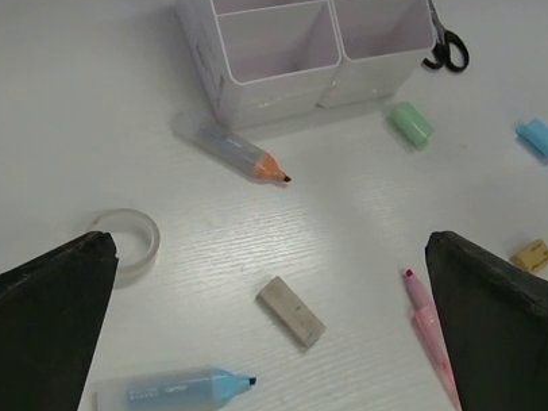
Distance from the fingertips to the green eraser at 408,121: 35.5 cm.
The axial distance from the jaws to the light-blue marker at 134,399 is 2.2 cm.
The left/right displacement of the blue eraser at 545,142 relative to the tool tip is 25.5 cm right.
The fingertips would draw level with the tan eraser at 276,296 after a forward move of 9.8 cm.
Measured sideways from the fingers, the position of the light-blue marker at 134,399 is 9.3 cm left.
The lateral shift required before the jaws line up with the orange-tipped marker at 195,127 is 7.1 cm left.
